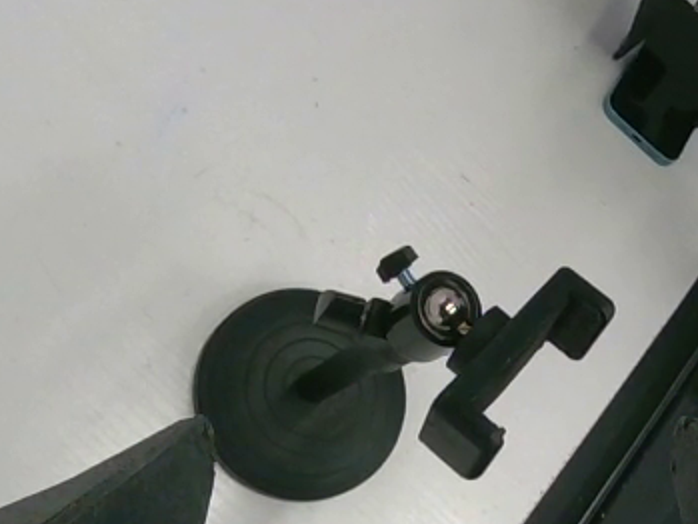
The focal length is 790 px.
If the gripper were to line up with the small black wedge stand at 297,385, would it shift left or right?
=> left
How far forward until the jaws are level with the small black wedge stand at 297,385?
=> 6.2 in
